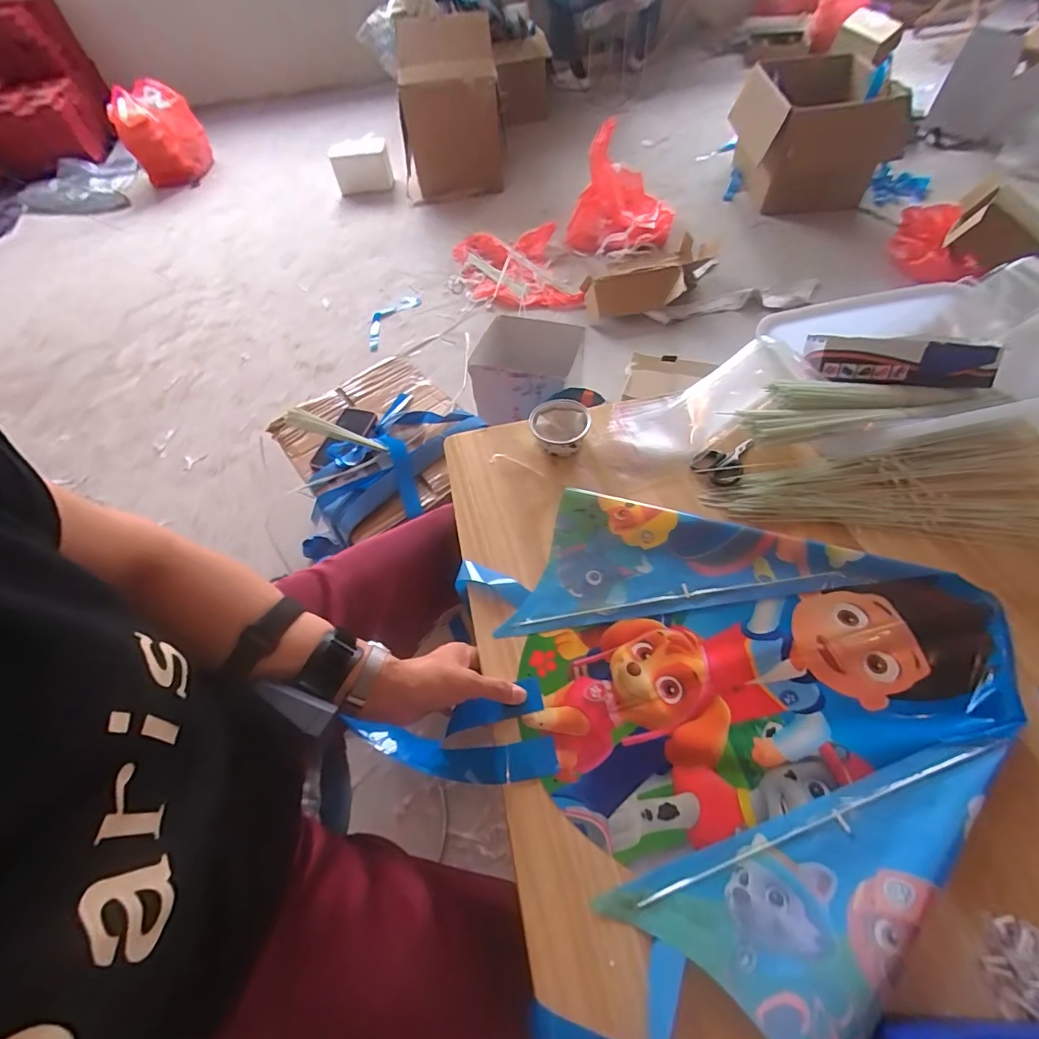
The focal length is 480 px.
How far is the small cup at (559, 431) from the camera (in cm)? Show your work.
Endpoints: (527, 424), (591, 424)
Real span: about 8.9 cm
Span in the image = 591 - 527 = 64 px
Distance from the camera = focal length * real span / span in the image = 480 * 8.9 / 64 = 66.8 cm
